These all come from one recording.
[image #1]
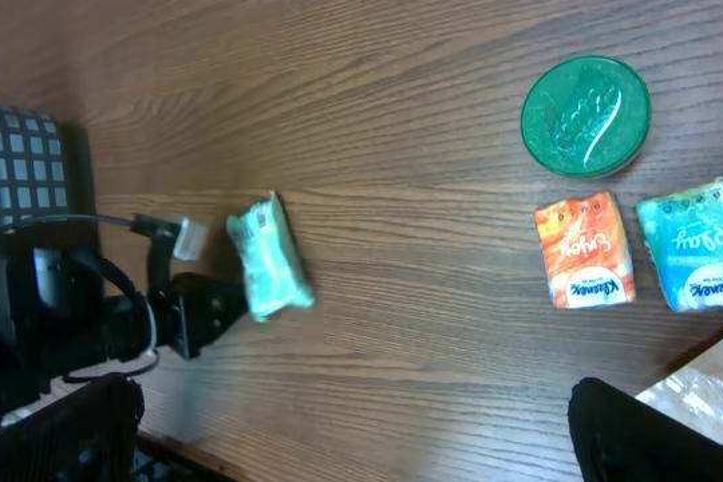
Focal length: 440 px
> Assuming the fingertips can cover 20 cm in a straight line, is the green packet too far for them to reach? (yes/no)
yes
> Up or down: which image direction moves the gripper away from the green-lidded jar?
down
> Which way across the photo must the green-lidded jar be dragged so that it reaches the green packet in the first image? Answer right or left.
left
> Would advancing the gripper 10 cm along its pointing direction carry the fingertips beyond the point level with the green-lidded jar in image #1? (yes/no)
no
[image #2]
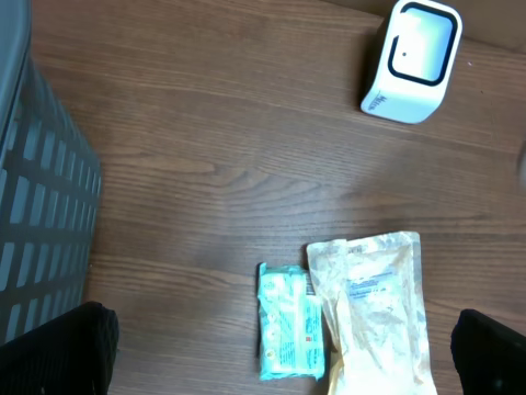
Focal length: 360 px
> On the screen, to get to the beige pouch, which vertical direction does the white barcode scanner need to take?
down
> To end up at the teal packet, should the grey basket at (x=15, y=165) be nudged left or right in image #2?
right
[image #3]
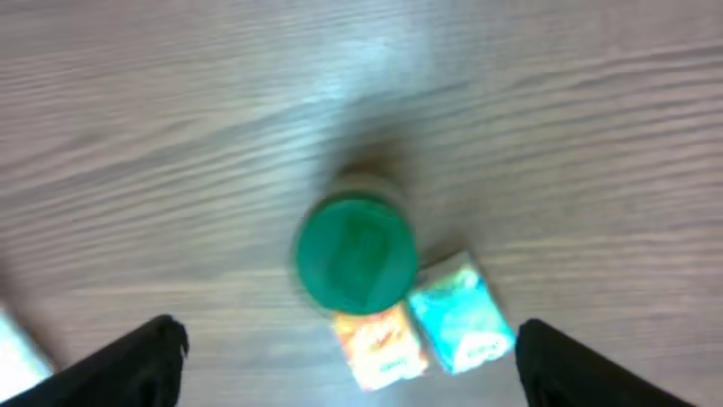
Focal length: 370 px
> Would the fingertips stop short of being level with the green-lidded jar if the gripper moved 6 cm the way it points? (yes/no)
yes
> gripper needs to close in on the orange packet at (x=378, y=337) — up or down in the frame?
down
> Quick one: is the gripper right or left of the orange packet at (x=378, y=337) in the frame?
left
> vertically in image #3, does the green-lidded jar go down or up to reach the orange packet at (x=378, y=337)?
down
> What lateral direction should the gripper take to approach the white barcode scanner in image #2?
right
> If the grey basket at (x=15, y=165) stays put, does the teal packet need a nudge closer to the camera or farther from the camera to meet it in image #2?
closer
